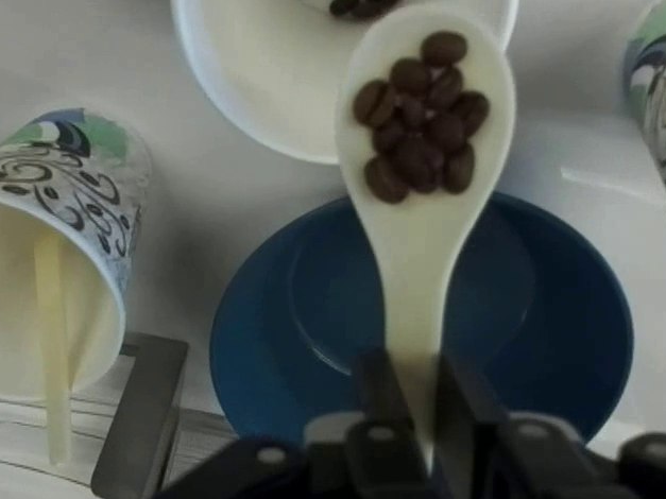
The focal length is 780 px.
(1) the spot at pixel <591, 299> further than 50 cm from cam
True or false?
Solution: False.
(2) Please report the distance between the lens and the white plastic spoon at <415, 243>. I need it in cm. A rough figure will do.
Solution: It's about 17 cm away.
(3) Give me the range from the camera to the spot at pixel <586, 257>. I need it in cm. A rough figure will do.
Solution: Its depth is about 30 cm.
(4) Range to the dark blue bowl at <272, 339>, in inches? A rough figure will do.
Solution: Its depth is about 14 in.
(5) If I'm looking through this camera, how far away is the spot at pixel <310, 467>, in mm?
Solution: Around 123 mm.
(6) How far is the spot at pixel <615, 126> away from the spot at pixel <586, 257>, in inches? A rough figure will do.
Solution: My estimate is 3 in.
